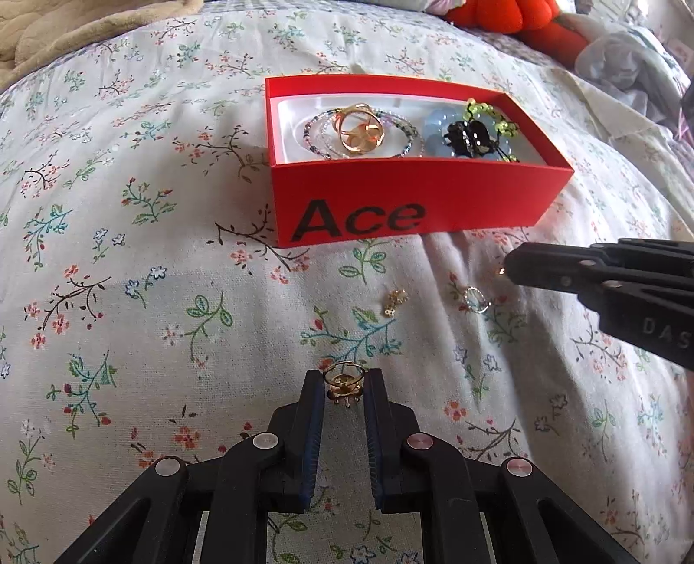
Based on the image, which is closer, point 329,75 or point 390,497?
point 390,497

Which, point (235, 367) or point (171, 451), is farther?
point (235, 367)

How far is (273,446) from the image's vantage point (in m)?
0.076

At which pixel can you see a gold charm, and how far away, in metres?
(394, 301), 0.159 metres

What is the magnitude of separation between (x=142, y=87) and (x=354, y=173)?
0.348 meters

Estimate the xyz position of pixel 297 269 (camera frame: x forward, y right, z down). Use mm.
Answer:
(162, -26, -12)

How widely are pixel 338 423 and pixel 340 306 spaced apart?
55 millimetres

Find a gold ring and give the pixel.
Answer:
(359, 129)

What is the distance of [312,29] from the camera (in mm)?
310

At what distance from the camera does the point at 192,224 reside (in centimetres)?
15.8

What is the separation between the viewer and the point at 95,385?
0.348 ft

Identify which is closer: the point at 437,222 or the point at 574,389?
the point at 574,389

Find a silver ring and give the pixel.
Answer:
[475,299]

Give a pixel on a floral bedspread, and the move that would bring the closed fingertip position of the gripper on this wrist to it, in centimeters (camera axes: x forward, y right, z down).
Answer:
(129,260), offset (1.0, -11.5, -5.2)

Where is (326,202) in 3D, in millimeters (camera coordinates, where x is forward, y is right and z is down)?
(145, -10, -42)

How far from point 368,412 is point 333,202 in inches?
3.75

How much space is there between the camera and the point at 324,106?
176mm

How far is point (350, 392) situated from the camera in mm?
125

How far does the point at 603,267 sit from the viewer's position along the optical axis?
103 millimetres

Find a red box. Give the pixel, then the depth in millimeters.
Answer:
(412, 208), 163 millimeters

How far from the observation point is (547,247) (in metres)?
0.141

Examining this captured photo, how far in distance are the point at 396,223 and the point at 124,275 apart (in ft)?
0.488
